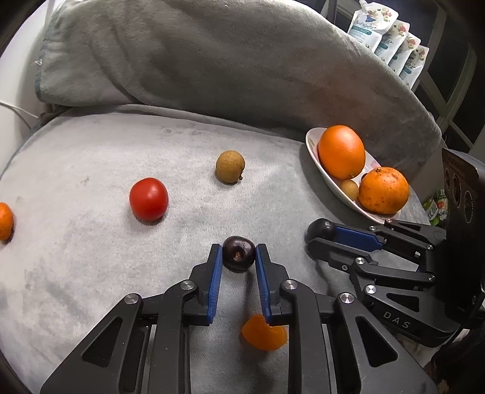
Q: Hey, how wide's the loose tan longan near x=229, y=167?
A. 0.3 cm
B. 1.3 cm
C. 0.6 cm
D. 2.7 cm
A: D
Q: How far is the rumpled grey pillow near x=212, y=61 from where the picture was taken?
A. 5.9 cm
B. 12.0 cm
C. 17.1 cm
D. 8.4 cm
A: C
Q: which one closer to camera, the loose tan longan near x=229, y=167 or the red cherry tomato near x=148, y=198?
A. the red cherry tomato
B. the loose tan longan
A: A
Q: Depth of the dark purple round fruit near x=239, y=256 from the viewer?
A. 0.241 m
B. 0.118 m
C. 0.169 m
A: B
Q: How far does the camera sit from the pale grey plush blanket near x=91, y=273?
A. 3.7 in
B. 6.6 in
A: A
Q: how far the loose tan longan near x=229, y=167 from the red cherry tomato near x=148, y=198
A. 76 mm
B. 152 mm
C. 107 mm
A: A
